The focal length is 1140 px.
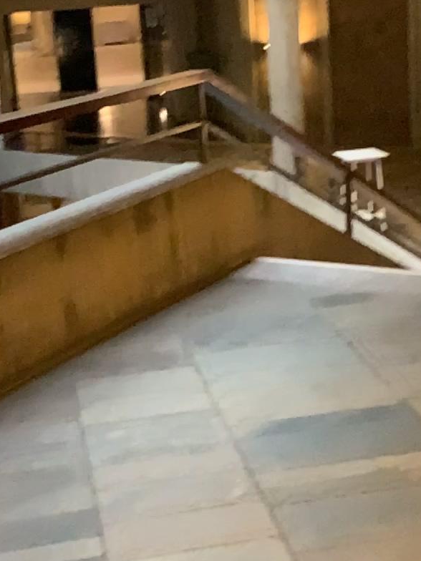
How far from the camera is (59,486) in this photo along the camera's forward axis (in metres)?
3.33

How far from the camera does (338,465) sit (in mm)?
3356

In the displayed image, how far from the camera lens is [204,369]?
13.7 ft

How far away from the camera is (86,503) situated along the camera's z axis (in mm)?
3219

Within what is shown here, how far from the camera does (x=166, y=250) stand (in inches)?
195

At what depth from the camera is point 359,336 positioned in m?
4.40
